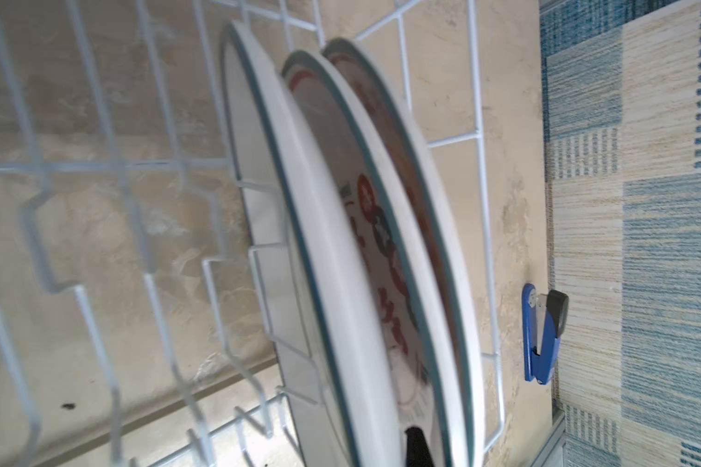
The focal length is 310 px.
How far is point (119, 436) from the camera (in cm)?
17.3
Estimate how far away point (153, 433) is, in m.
0.184
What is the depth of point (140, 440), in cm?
18.0
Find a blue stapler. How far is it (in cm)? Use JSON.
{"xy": [545, 309], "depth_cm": 48.4}
